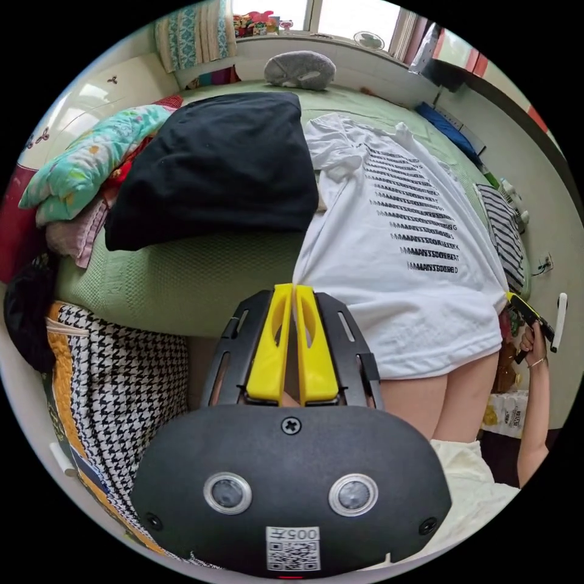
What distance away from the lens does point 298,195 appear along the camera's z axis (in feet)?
0.807

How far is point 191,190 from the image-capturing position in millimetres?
183

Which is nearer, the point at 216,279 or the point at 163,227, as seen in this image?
the point at 163,227

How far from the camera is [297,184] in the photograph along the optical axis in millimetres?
243

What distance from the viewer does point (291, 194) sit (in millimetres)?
242

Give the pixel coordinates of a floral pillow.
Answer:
[85, 164]

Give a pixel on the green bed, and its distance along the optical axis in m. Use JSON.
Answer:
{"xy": [182, 280], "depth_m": 0.268}

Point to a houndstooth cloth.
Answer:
(115, 377)

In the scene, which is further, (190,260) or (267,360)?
(190,260)

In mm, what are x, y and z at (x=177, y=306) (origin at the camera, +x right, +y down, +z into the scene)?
(-217, 20, 276)

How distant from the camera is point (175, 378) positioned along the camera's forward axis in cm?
50.4

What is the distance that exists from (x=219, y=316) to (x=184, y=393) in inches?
22.43

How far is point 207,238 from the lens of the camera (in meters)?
0.274

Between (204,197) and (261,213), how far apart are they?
8.6cm

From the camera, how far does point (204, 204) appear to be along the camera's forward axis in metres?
0.196

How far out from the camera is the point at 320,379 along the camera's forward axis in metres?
0.068

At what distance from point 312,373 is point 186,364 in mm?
761

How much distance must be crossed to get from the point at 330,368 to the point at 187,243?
0.315 m

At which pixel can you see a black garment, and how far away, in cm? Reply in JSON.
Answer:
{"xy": [213, 164], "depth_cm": 18.8}

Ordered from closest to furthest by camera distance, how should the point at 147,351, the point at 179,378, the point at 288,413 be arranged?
the point at 288,413
the point at 147,351
the point at 179,378

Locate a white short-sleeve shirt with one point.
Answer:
[395, 255]

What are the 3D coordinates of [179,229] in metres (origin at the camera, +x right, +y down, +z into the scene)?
(-0.164, -0.096, 0.204)
